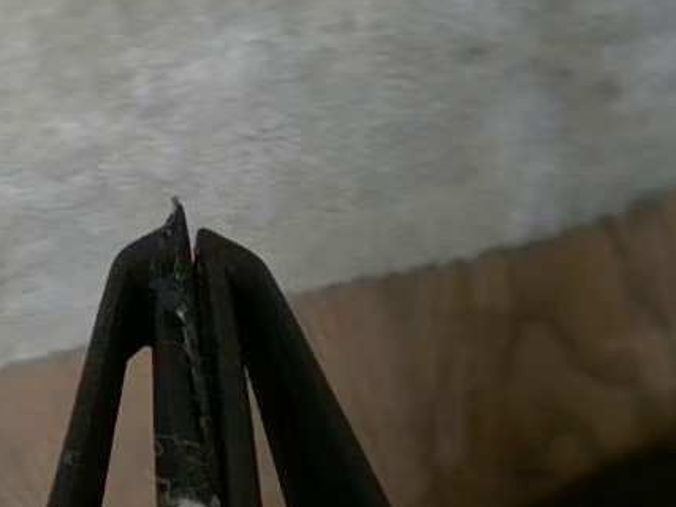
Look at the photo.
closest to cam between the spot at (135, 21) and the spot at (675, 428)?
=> The spot at (135, 21)
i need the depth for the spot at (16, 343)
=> Approx. 0.479 m
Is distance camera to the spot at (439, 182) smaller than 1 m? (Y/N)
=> Y
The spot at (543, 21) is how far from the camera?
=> Approx. 0.457 m
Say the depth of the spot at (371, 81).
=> Approx. 0.455 m
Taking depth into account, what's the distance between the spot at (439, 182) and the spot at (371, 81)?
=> Approx. 0.057 m
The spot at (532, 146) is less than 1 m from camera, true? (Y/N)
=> Y
